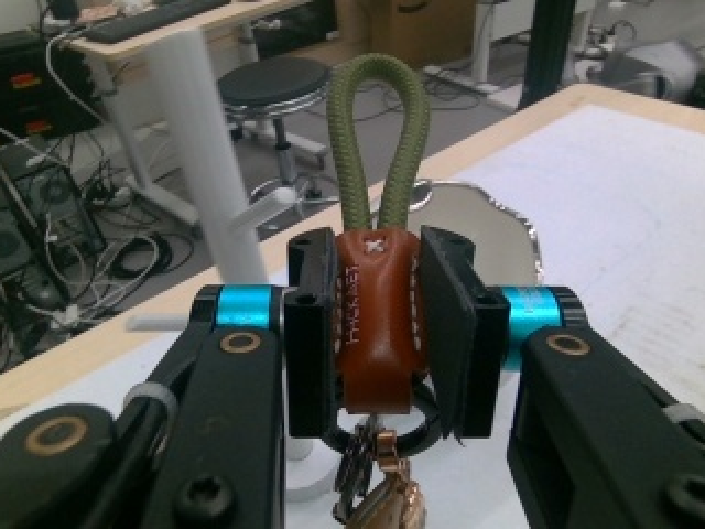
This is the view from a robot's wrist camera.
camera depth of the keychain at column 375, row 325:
93 mm
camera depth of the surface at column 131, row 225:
1677 mm
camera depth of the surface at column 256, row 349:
71 mm
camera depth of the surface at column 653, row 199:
515 mm
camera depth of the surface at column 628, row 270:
431 mm
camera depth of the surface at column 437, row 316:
91 mm
